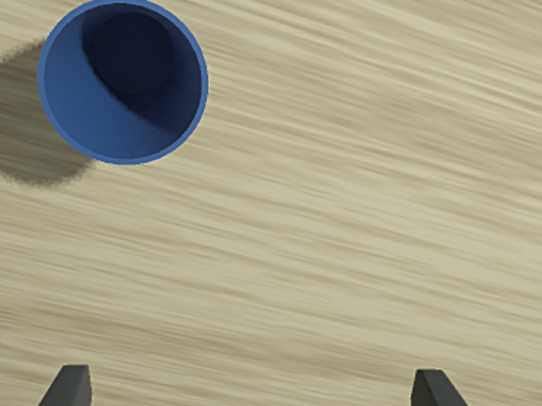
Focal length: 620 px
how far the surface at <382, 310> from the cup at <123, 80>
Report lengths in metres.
Roughly 0.249 metres.
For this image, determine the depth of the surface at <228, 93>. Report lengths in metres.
Roughly 0.387 metres.
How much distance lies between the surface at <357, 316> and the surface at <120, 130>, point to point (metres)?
Roughly 0.236 metres.
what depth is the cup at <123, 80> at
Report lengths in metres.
Roughly 0.370 metres.
